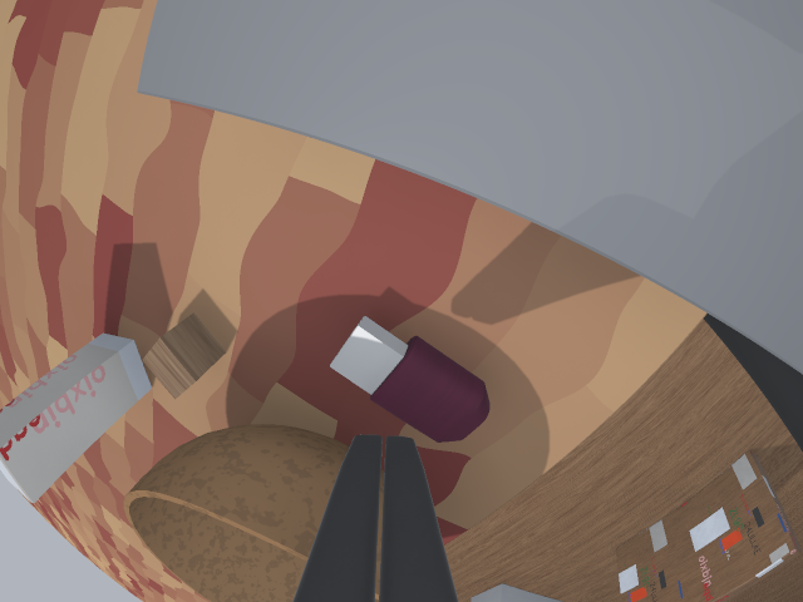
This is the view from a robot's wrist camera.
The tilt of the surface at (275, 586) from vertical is 13°.
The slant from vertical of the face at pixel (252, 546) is 25°.
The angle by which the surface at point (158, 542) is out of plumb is 1°.
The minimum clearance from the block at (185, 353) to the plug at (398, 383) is 54mm.
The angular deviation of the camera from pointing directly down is 28°.
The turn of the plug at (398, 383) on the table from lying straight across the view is 33°.
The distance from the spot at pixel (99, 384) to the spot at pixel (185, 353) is 59mm.
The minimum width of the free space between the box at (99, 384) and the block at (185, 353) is 32mm.
